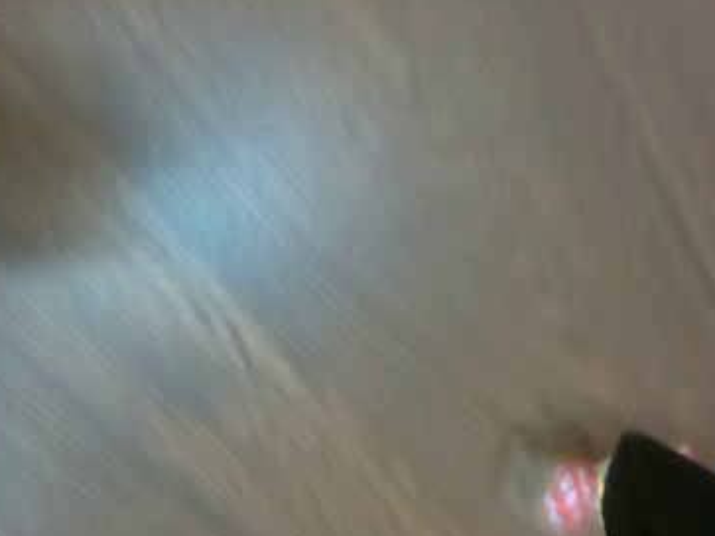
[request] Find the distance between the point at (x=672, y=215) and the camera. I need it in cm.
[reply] 38.0 cm.
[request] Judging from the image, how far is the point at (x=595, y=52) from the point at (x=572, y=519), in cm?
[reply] 26.8 cm.
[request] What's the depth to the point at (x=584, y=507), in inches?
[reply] 16.0 in.
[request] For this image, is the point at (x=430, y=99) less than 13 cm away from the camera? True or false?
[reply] False.
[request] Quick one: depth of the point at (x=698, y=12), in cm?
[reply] 35.0 cm.
